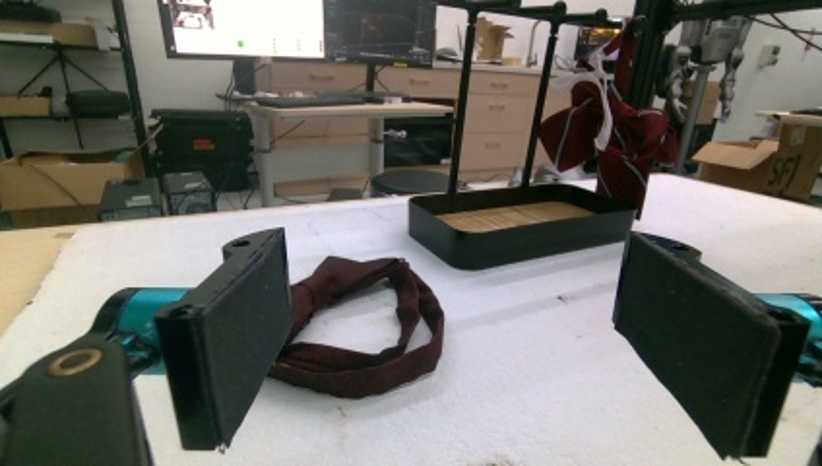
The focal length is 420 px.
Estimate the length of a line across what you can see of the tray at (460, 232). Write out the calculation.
True size ≈ 19.6 cm
Edge pixels: (412, 236), (632, 215)
Size in pixels = √((632 − 412)² + (236 − 215)²) = 221 px
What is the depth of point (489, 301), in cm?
27.1
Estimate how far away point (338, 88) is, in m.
2.488
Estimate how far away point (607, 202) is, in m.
0.414
